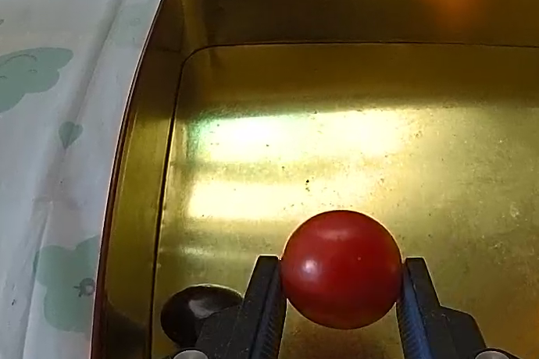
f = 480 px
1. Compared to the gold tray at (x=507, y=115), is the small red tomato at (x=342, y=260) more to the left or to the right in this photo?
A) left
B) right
A)
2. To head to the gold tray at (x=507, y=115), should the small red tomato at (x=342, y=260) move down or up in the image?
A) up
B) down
A)
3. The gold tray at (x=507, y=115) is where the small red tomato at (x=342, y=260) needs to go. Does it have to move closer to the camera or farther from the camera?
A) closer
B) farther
B)
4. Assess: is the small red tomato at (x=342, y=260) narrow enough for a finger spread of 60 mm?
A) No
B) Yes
B)
